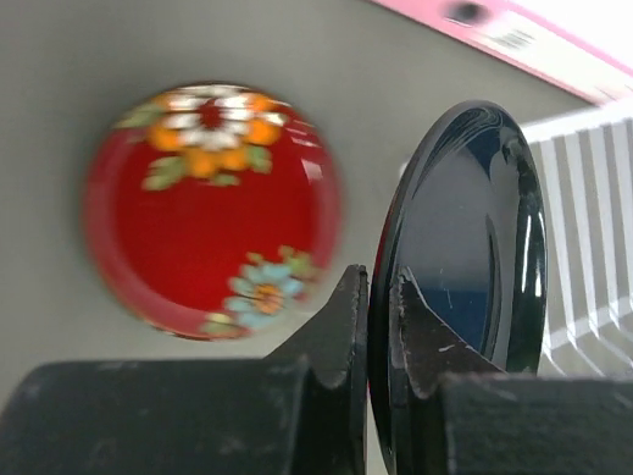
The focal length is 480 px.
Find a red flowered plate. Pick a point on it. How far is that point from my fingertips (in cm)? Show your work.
Where the fingertips would meet: at (380, 277), depth ≈ 14.9 cm
Red flowered plate: at (215, 209), depth ≈ 30.0 cm
Ahead = object depth - fingertip depth = 30.0 - 14.9 = 15.1 cm
Right of the fingertips ≈ -10.3 cm
Down from the fingertips ≈ -2.3 cm
Straight-line distance = √(ahead² + right² + down²) = √(15.1² + (-10.3)² + (-2.3)²) = 18.4 cm
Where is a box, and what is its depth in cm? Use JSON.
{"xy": [570, 1], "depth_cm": 36.0}
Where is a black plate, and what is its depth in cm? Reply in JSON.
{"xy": [464, 226], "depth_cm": 18.1}
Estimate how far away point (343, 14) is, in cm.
34.4
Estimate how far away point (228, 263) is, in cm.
30.5
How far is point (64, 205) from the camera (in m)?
0.265
